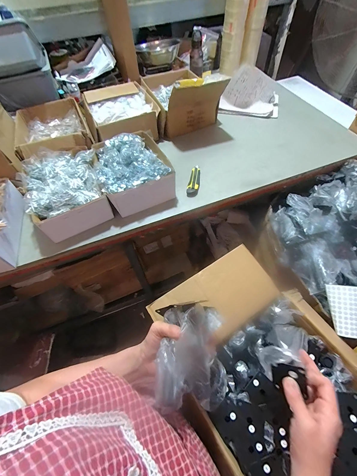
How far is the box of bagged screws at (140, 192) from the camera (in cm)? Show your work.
Edges: (108, 140), (132, 215)
Real span across the view ≈ 28.1 cm
Apparent span = sqrt((132 - 108)^2 + (215 - 140)^2) = 79 px
Focal length ≈ 220 px
Depth = focal length * real span / apparent span = 220 * 28.1 / 79 = 78.3 cm
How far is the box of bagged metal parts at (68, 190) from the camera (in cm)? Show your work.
Edges: (43, 150), (70, 237)
Real span across the view ≈ 30.6 cm
Apparent span = sqrt((70 - 43)^2 + (237 - 150)^2) = 91 px
Depth = focal length * real span / apparent span = 220 * 30.6 / 91 = 74.0 cm
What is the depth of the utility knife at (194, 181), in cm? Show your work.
Edges: (197, 166), (188, 197)
Real span across the view ≈ 12.1 cm
Apparent span = sqrt((197 - 188)^2 + (197 - 166)^2) = 32 px
Depth = focal length * real span / apparent span = 220 * 12.1 / 32 = 83.2 cm
